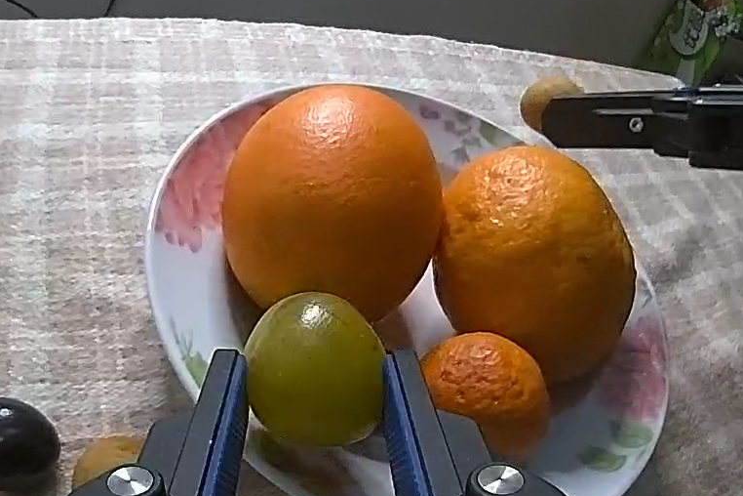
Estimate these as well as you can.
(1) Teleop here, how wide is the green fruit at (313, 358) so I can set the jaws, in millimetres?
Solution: Close to 26 millimetres.
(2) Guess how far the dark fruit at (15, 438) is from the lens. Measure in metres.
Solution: I'd estimate 0.126 metres.
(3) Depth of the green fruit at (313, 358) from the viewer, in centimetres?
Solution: The depth is 11.2 centimetres.
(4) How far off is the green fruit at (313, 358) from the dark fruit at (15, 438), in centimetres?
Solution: Around 7.9 centimetres, point to point.
